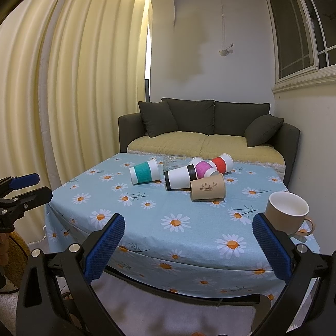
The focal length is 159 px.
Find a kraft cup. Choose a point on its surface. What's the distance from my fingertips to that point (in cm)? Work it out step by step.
Where the fingertips would meet: at (188, 215), depth ≈ 12.9 cm
Kraft cup: at (208, 190), depth ≈ 40.5 cm
Forward = object depth − fingertip depth = 40.5 − 12.9 = 27.6 cm
Right of the fingertips ≈ 5.3 cm
Down from the fingertips ≈ 1.1 cm
Distance = √(forward² + right² + down²) = √(27.6² + 5.3² + 1.1²) = 28.1 cm
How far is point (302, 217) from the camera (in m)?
0.246
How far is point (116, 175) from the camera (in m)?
0.561
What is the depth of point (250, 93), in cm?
141.8
